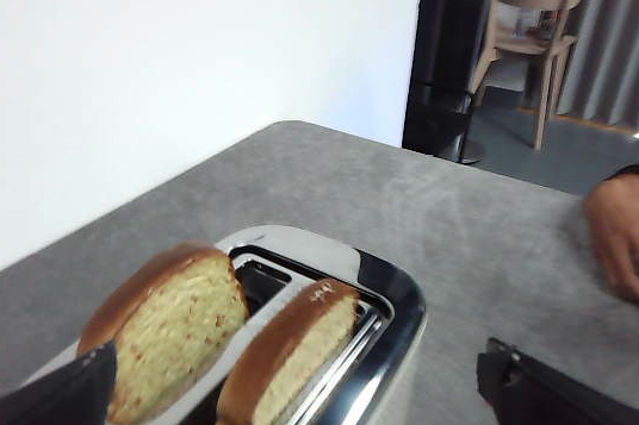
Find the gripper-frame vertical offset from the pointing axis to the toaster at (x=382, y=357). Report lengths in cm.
Down by 9 cm.
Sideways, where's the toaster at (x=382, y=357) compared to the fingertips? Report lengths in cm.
Right by 4 cm.
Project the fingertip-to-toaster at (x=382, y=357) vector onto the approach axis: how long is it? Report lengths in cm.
14 cm.
